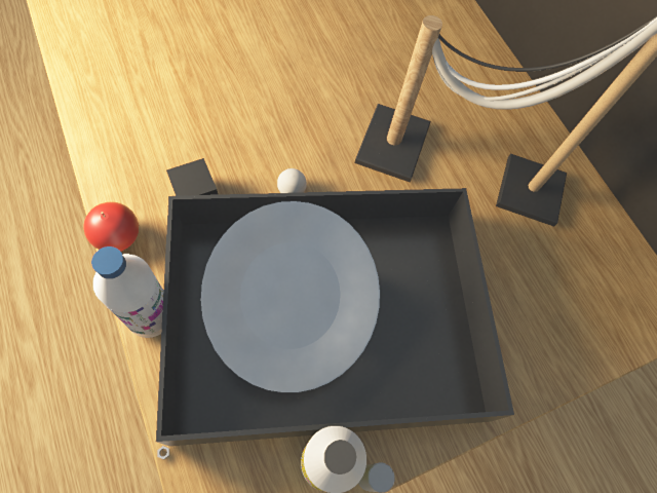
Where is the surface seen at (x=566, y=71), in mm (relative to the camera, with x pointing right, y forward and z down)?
(275, 604, -202)

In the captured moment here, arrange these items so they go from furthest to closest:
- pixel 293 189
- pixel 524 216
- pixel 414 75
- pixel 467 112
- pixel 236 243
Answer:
pixel 467 112, pixel 524 216, pixel 293 189, pixel 414 75, pixel 236 243

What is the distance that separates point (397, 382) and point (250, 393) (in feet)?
0.617

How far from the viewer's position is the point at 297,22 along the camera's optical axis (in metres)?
0.923

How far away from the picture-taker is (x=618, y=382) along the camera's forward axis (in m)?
1.427

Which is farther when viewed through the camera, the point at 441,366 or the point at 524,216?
the point at 524,216

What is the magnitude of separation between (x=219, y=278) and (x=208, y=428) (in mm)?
189

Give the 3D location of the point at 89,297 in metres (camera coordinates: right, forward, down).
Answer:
(-0.641, 1.404, 0.137)

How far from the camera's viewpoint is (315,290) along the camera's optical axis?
65.4 cm

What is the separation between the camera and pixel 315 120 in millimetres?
838

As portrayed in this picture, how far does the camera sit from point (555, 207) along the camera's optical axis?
2.592ft

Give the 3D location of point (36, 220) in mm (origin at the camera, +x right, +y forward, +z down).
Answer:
(-828, 1482, -74)

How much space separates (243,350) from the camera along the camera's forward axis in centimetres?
60.4

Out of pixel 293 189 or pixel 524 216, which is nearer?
pixel 293 189

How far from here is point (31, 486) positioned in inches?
47.66

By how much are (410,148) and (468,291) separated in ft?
0.803

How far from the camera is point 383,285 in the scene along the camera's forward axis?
0.729 metres

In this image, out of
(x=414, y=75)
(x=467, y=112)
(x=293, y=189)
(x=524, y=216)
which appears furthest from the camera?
(x=467, y=112)

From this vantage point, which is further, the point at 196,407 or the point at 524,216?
the point at 524,216

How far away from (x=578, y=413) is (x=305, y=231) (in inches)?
43.68

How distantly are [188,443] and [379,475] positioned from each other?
22.3cm

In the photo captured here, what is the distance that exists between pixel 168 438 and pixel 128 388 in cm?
84.1

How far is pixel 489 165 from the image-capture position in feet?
2.723
